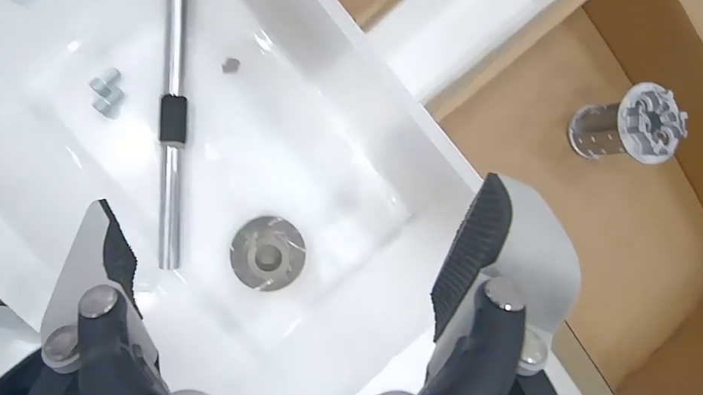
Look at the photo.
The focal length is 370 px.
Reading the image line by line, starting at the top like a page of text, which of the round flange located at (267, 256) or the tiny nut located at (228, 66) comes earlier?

The tiny nut.

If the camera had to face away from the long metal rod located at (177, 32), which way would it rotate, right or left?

Right.

